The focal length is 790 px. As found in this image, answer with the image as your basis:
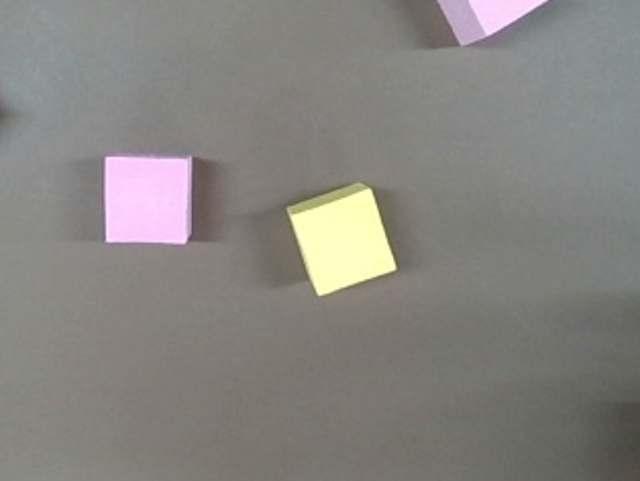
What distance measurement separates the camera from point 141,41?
23.66 inches

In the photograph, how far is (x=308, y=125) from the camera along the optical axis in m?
0.623

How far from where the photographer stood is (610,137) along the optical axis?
2.122ft

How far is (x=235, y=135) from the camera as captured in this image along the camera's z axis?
61.8cm

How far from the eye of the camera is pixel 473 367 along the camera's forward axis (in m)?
0.665

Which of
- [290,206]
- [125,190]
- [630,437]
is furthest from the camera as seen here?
[630,437]

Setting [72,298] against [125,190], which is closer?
[125,190]

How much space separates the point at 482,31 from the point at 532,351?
0.861ft

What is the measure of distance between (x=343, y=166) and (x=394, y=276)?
0.098 m

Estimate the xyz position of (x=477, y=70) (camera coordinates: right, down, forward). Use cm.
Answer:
(11.9, -13.0, 62.9)

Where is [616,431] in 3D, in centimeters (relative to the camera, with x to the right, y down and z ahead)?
(24.2, 15.8, 68.4)

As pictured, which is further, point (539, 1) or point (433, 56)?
point (433, 56)

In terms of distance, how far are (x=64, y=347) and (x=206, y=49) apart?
26.7cm

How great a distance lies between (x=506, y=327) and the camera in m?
0.662

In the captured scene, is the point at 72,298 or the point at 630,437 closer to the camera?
the point at 72,298

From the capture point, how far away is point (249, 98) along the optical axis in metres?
0.616

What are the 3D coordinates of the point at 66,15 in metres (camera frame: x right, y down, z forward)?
(-0.196, -0.174, 0.592)

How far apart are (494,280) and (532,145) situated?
109mm

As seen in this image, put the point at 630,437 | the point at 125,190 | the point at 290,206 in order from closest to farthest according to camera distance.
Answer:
the point at 125,190 → the point at 290,206 → the point at 630,437

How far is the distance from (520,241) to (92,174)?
34.4 cm

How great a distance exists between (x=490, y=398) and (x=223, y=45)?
14.07 inches

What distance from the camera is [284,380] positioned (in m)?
0.652

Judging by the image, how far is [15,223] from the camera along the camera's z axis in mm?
612
